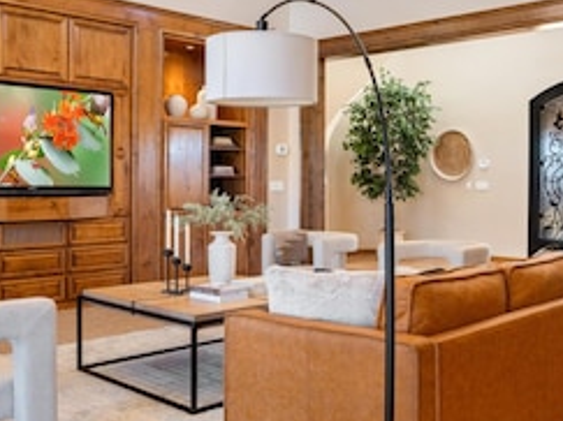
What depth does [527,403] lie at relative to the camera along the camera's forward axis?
8.28 ft

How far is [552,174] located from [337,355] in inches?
305

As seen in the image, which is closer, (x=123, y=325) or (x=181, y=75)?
(x=123, y=325)

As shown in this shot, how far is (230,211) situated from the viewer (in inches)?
174

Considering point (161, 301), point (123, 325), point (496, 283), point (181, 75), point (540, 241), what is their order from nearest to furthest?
1. point (496, 283)
2. point (161, 301)
3. point (123, 325)
4. point (181, 75)
5. point (540, 241)

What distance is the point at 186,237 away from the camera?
169 inches

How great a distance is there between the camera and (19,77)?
19.8 feet

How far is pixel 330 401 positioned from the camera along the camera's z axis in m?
2.28

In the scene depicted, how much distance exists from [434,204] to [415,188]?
2.71 ft

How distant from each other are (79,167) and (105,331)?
1678mm

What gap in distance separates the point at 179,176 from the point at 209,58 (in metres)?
3.62

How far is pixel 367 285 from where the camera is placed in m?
2.38

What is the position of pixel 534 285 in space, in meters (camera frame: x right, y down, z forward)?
(0.98, 0.29, 2.74)

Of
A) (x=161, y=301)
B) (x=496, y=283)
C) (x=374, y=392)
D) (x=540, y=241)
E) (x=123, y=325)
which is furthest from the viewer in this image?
(x=540, y=241)

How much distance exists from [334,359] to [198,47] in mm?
5882

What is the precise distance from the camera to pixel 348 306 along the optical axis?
2.38 metres

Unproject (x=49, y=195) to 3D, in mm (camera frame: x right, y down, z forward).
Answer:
(-1911, -137, 6214)

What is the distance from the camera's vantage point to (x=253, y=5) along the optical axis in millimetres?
7655

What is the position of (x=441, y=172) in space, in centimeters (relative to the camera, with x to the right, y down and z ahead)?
(231, -56, 1022)

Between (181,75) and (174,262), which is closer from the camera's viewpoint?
(174,262)

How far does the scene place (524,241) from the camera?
30.7 ft

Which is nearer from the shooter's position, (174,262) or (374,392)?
(374,392)

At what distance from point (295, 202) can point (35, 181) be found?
9.63 ft
